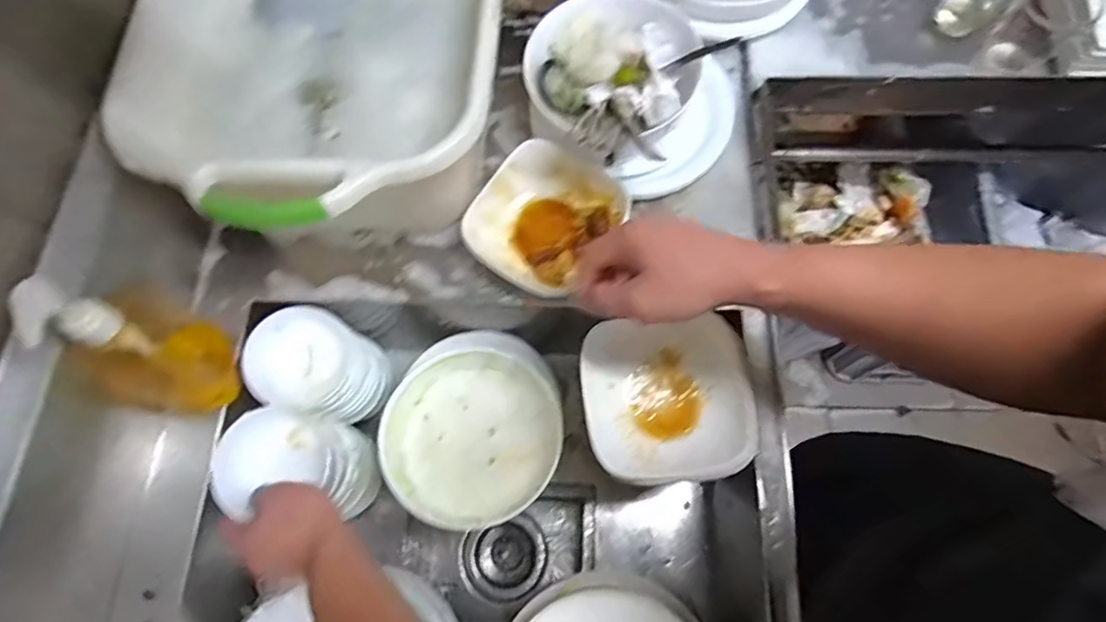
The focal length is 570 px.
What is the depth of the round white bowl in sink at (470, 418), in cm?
63.0
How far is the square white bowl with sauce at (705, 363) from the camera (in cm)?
55.2
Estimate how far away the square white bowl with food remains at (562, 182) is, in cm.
61.7
